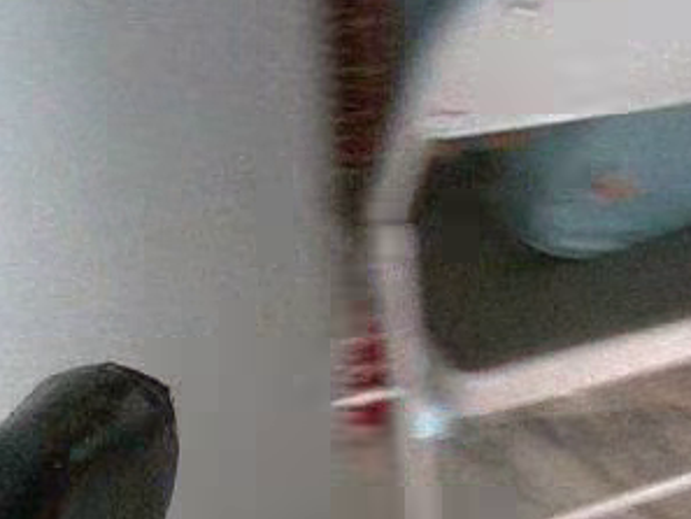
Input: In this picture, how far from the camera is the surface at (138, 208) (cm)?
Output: 46.0 centimeters
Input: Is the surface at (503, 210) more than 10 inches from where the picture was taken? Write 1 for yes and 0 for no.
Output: 1
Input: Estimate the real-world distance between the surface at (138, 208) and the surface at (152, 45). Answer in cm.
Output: 7.5 centimeters
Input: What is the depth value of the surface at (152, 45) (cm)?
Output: 44.3 centimeters
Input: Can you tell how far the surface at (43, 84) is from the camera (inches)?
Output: 16.3 inches
